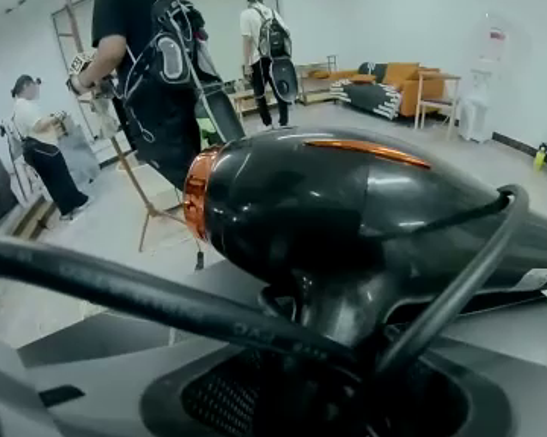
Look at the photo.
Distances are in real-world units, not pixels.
Q1. Can you estimate how far the point at (453, 62) is from the point at (438, 134)? Use a full sentence.
A1. The estimated distance from the point at (453, 62) to the point at (438, 134) is 0.93 m.

Q2. Determine whether the point at (464, 32) or the point at (453, 62) is closer to the camera. Use a full sentence.
A2. Comparing the point at (464, 32) and the point at (453, 62), the smaller distance from the camera belongs to the point at (464, 32).

Q3. Please estimate how far the point at (464, 32) lies from the point at (524, 99). Use a full sentence.
A3. The distance of the point at (464, 32) from the point at (524, 99) is about 0.99 m.

